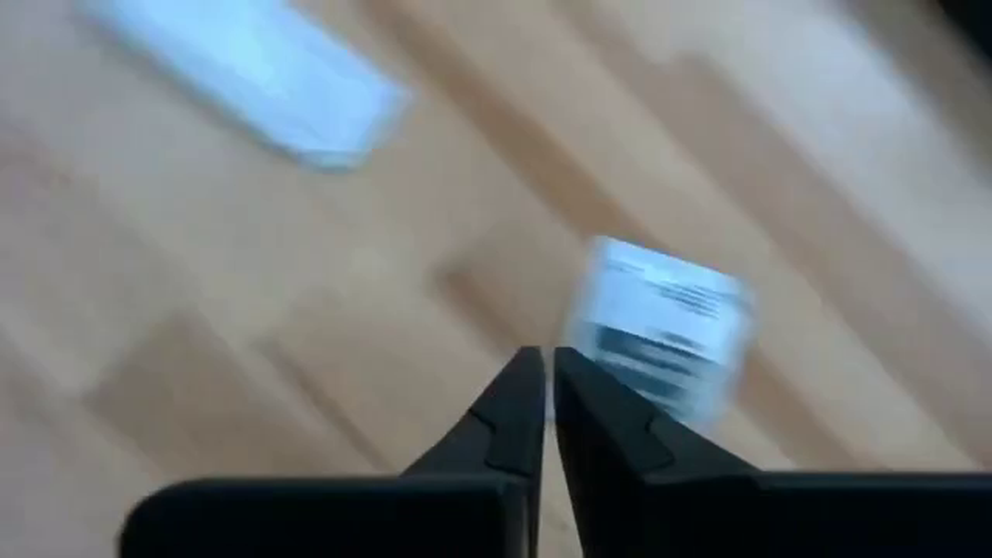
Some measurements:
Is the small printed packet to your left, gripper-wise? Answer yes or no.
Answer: no
